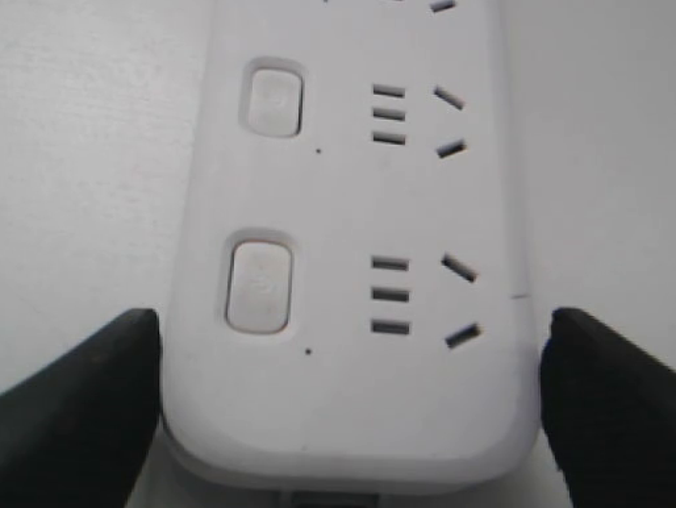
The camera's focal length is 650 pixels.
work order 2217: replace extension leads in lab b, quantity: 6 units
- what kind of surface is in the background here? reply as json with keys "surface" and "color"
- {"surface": "plain, flat surface", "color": "white or light grey"}
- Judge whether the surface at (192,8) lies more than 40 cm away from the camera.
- no
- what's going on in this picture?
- a close-up view of a white power strip with buttons and slotted outlets, sitting between two dark gripper fingers on a pale surface.
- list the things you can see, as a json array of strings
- ["white power strip with switches and sockets", "two dark gripper fingers", "light-colored surface"]
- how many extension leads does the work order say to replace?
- it says to replace 6 units.
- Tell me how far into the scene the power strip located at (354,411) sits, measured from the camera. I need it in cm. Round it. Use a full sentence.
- From the viewpoint of this photo, the power strip located at (354,411) is 11 cm away.
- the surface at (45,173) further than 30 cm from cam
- no
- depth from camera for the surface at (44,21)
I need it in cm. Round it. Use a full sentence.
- Along the camera's viewing axis, the surface at (44,21) is 17 cm out.
